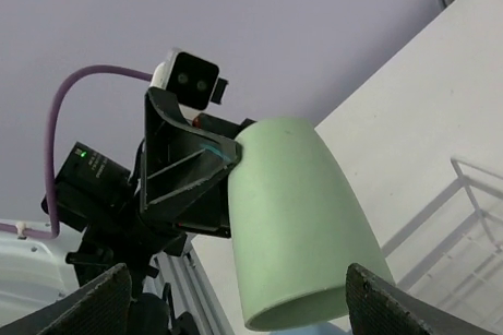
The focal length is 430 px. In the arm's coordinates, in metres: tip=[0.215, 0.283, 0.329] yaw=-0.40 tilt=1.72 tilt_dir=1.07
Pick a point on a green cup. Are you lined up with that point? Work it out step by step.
Green cup: at (299, 224)
Spot straight below the gripper: below the image
Error right in the image ≈ 0.014 m
Error up in the image ≈ 0.044 m
Image right, in the arm's axes = (cos(yaw), sin(yaw)) = (cos(-0.40), sin(-0.40)) = (0.921, -0.389)
Image up, in the arm's axes = (-sin(yaw), cos(yaw)) = (0.389, 0.921)
Move = error right · image right + error up · image up = 0.014 · (0.921, -0.389) + 0.044 · (0.389, 0.921) = (0.030, 0.035) m
Target = tip + move = (0.215, 0.283) + (0.030, 0.035) = (0.245, 0.318) m
Distance to move = √(0.030² + 0.035²) = 0.046 m
Lined up (within 0.02 m)? 0.046 ≥ 0.02, so no
